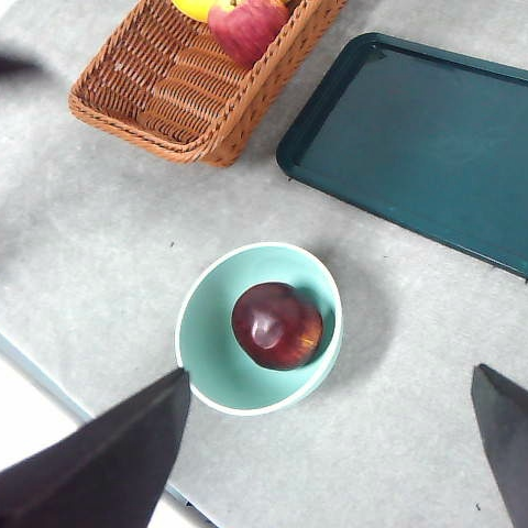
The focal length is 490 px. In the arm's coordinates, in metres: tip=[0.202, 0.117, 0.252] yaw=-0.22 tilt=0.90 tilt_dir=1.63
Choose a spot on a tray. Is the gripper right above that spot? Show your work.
Tray: pixel (472, 154)
Where the gripper would land: (445, 468)
Offset right in the picture: about 0.045 m
Offset up in the picture: about 0.230 m
Picture right, in the arm's axes = (cos(yaw), sin(yaw)) = (cos(-0.22), sin(-0.22)) = (0.976, -0.218)
Picture up, in the arm's axes = (-sin(yaw), cos(yaw)) = (0.218, 0.976)
Move = offset right * picture right + offset up * picture up = 0.045 * (0.976, -0.218) + 0.230 * (0.218, 0.976) = (0.094, 0.215) m
Goal = tip + move = (0.202, 0.117) + (0.094, 0.215) = (0.296, 0.332) m
Length of the move = sqrt(0.094^2 + 0.215^2) = 0.235 m
Lined up (within 0.02 m)? 0.235 >= 0.02, so no
